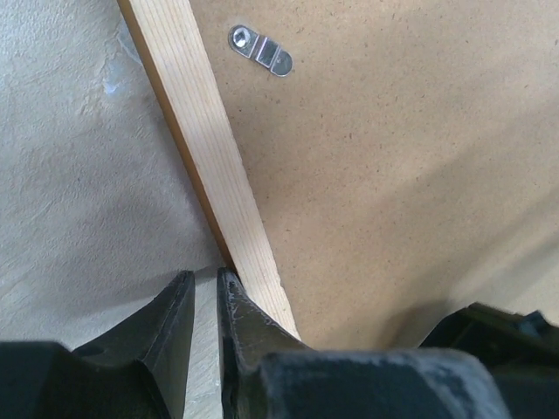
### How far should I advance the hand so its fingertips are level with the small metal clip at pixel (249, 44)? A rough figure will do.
Approximately 5 centimeters.

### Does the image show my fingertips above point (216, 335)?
Yes.

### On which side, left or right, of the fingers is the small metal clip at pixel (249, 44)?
Easy: right.

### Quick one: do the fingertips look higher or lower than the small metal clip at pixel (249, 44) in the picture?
In the picture, the fingertips appear lower than the small metal clip at pixel (249, 44).

